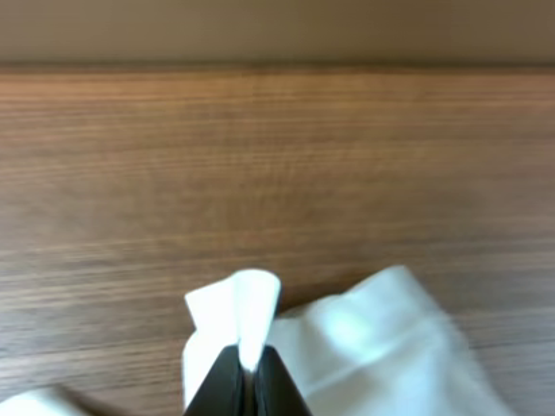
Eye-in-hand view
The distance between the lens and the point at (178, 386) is 13.6 cm.
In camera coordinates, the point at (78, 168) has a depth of 15.1 cm.
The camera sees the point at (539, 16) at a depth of 16.2 cm.
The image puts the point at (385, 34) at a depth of 16.5 cm.
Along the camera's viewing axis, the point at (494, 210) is 17.0 cm out.
